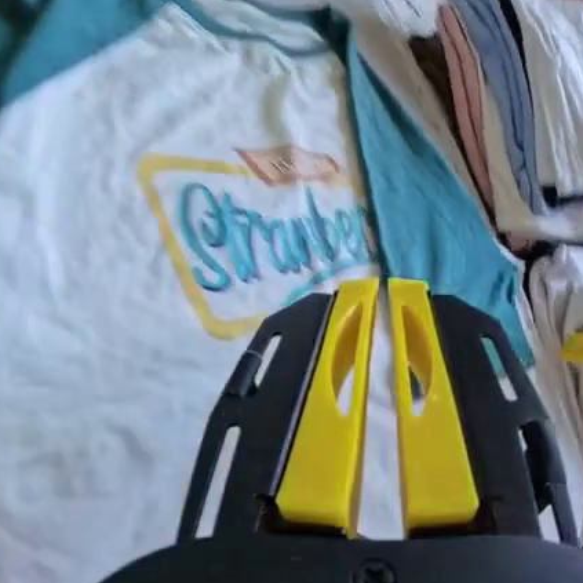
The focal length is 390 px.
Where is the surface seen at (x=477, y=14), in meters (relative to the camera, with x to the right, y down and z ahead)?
(0.234, -0.381, 0.399)

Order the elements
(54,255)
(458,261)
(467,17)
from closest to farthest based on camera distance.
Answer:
(54,255), (458,261), (467,17)

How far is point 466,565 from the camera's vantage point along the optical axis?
44 millimetres

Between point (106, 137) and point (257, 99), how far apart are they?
0.109 m

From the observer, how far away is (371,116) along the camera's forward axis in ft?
1.030

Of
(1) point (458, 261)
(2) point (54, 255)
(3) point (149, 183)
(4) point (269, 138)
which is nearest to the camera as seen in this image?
(2) point (54, 255)

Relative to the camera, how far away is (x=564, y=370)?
36.7 cm

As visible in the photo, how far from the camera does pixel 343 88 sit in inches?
12.21

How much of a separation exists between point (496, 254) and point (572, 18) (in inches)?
18.09

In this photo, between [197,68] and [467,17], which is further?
[467,17]

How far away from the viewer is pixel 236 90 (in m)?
0.242

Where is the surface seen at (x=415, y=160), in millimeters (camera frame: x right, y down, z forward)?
(112, -123, 334)

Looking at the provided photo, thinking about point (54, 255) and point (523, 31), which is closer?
point (54, 255)

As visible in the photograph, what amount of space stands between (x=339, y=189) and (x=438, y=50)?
0.352 metres

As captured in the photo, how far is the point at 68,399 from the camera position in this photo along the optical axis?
0.456ft

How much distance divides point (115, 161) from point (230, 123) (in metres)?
0.081

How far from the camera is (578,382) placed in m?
0.363

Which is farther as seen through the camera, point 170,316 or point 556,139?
point 556,139

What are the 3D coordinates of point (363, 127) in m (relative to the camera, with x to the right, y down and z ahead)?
(0.055, -0.136, 0.298)

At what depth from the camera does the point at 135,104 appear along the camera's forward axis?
0.200m

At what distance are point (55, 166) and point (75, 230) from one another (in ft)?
0.117

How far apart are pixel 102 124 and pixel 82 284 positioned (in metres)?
0.088

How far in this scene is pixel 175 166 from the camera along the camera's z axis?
20.2 cm
